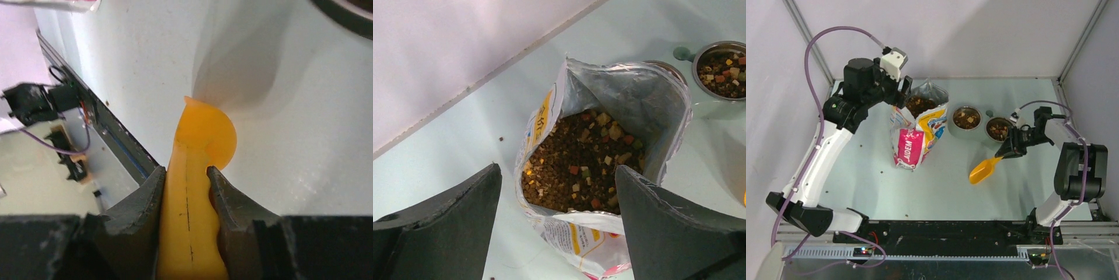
Q1. distance between the stray pellet at (501, 138) and the surface at (449, 43) in mm? A rough figure will do. Digits only.
A1. 222

Q2. How far does the pet food at (573, 169) lie from the point of view of this shot in mm? A rough figure will do. Digits only.
A2. 416

Q3. Say the depth of the surface at (576, 219). (Unit: mm) A rough figure will do. Digits only.
A3. 214

Q4. The surface at (407, 59) or the surface at (559, 144), farther from camera?
A4. surface at (407, 59)

Q5. What is the distance between the camera and the stray pellet at (501, 138) in mm? A rough figure will do. Digits only.
A5. 562

Q6. Would you say the surface at (505, 83) or the surface at (656, 89) is farther from the camera?
A6. surface at (505, 83)

